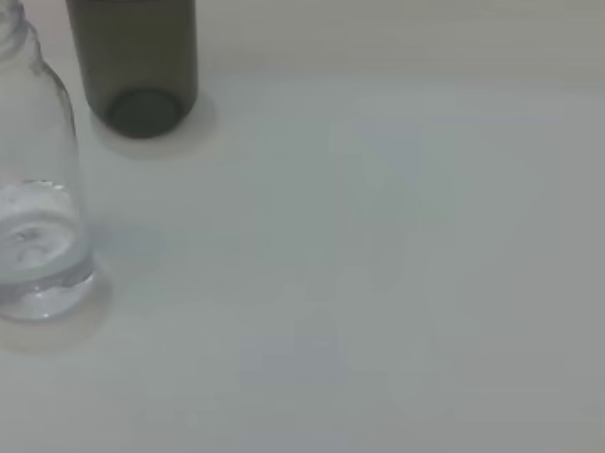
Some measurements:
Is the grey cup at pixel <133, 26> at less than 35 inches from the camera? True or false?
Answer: true
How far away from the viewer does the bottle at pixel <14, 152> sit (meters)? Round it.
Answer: The bottle at pixel <14, 152> sits about 0.39 meters away.
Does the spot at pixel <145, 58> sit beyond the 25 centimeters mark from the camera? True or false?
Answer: true
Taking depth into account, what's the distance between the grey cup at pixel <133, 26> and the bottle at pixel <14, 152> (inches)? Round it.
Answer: approx 5 inches
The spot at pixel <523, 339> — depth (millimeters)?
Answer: Roughly 460 millimeters from the viewpoint.
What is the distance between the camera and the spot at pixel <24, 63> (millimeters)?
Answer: Roughly 371 millimeters.
